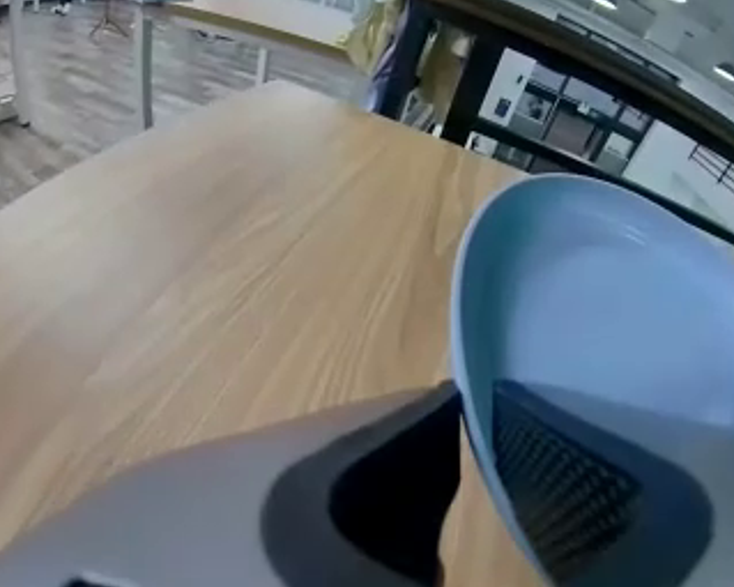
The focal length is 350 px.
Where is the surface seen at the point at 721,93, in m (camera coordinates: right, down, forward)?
(6.469, -3.512, 3.487)

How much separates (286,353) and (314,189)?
0.20 m

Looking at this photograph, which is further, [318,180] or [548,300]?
[318,180]

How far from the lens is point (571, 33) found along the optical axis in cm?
41.3

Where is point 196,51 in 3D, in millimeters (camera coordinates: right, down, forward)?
(-1773, -2151, 2804)

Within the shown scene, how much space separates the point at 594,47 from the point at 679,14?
6.64 m

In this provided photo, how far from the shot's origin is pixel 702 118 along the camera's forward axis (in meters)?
0.40

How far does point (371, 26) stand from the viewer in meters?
0.59

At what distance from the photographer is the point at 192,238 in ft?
0.94

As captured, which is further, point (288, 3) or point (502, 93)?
point (502, 93)

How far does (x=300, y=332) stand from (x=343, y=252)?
9.1 cm

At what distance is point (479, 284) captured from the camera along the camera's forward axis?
149mm

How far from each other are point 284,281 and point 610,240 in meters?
0.23

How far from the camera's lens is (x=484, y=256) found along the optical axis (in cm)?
15.0

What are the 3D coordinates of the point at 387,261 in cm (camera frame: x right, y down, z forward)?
(1.8, -2.9, 31.5)

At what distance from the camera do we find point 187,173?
338 millimetres

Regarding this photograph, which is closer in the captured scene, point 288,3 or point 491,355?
point 491,355

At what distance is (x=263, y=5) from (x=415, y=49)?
1016mm

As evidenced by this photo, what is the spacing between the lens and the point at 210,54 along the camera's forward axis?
2.81 metres

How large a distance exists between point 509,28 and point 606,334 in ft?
1.90

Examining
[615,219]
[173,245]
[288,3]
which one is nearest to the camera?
[615,219]

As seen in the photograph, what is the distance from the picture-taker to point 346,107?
21.50 inches

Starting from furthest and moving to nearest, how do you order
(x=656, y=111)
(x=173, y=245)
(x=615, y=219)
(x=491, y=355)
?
(x=656, y=111)
(x=173, y=245)
(x=615, y=219)
(x=491, y=355)
